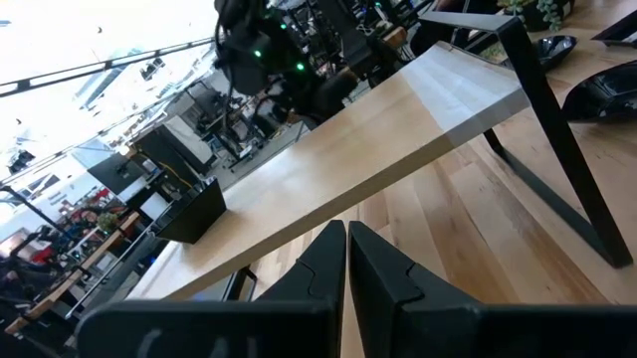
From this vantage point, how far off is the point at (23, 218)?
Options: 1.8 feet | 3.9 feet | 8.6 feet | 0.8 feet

8.6 feet

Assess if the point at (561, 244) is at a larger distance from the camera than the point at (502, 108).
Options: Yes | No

Yes

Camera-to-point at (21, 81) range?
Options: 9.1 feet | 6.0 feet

9.1 feet

